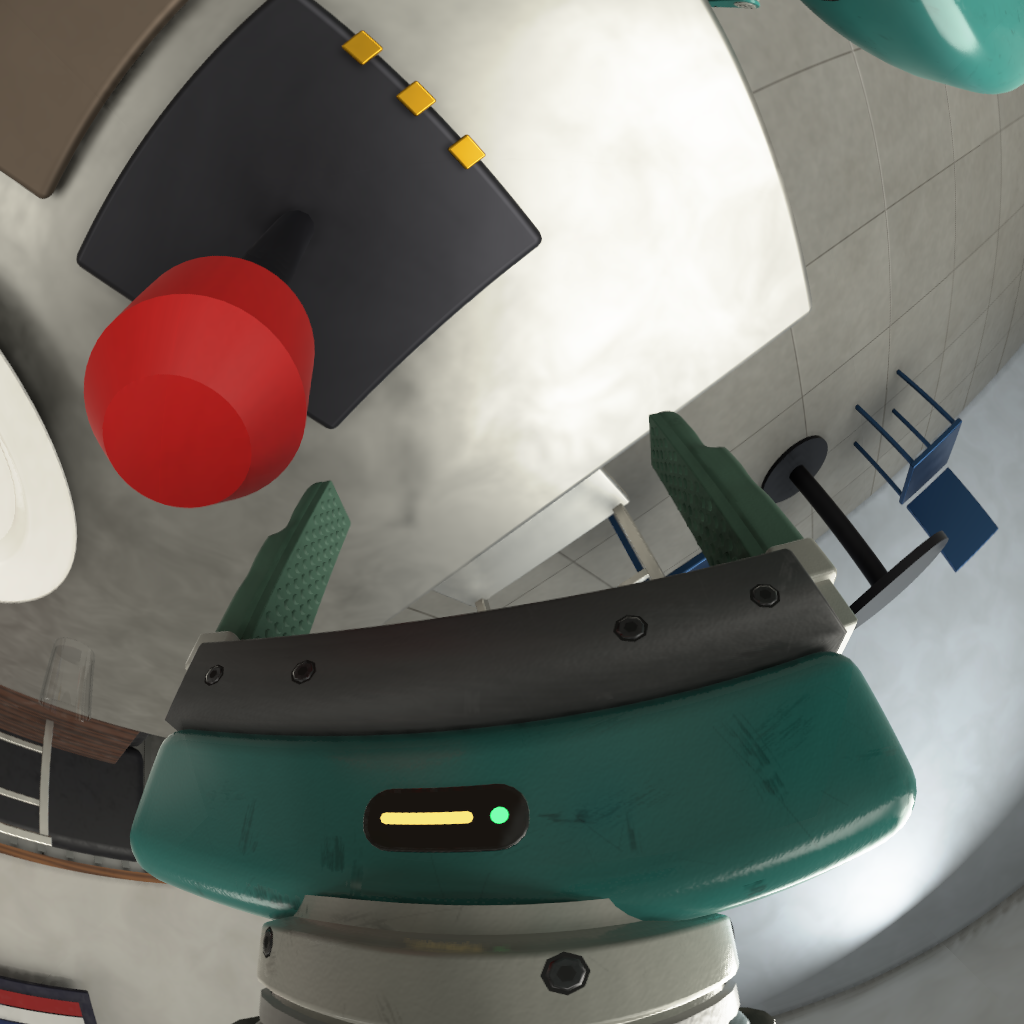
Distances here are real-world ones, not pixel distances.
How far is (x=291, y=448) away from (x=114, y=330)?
0.032 metres

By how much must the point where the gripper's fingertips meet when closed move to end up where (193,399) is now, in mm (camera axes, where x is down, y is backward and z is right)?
(1, 109, -30)

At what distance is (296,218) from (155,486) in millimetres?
121

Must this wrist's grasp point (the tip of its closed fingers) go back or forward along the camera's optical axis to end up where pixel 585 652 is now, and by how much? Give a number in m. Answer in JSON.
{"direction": "back", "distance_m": 0.094}

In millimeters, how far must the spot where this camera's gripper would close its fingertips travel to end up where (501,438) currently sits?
130

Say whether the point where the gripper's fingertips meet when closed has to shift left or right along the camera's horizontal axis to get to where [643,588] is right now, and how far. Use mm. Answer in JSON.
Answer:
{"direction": "right", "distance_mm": 27}

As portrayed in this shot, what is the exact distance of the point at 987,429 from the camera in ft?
6.651

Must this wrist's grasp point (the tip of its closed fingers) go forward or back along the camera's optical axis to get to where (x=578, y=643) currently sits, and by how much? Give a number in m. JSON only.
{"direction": "back", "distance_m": 0.093}

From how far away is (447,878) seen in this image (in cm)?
3.5

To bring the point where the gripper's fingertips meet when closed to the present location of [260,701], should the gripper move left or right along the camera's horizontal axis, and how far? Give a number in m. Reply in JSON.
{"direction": "left", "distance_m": 0.032}

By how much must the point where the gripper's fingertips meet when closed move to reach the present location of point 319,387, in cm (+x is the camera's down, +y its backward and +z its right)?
(-4.4, -4.0, -8.2)

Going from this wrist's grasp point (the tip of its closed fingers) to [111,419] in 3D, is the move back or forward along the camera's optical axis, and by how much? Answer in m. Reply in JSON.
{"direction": "back", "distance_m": 0.112}

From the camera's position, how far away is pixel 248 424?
4.9 centimetres

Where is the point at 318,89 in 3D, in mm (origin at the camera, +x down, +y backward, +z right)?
(-149, -98, -68)

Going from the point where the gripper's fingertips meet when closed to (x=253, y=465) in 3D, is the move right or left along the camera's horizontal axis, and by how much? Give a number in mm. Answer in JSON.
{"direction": "left", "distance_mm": 27}

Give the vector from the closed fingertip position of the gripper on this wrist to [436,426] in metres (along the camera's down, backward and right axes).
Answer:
(-0.036, -0.104, -0.036)

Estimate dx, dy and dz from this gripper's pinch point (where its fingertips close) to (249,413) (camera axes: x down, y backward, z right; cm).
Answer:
(0.2, 10.4, -2.5)

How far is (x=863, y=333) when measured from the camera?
4.409 feet

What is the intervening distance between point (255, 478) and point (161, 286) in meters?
0.031

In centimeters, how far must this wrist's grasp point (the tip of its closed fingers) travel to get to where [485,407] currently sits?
11.5
